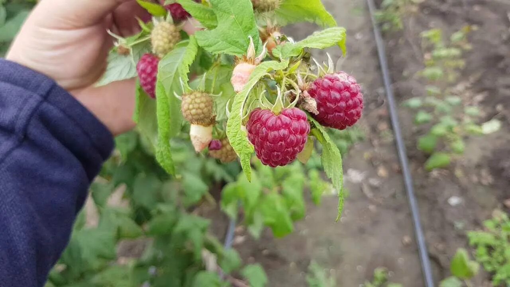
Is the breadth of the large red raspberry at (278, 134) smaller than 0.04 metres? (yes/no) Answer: Yes
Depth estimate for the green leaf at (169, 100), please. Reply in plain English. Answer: Its depth is about 0.239 metres.
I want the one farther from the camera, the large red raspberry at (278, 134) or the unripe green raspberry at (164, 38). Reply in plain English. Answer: I think the unripe green raspberry.
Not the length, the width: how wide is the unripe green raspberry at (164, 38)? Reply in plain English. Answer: Roughly 0.011 metres.
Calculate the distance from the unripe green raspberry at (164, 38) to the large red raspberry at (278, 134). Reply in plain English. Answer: Looks like 0.072 metres.
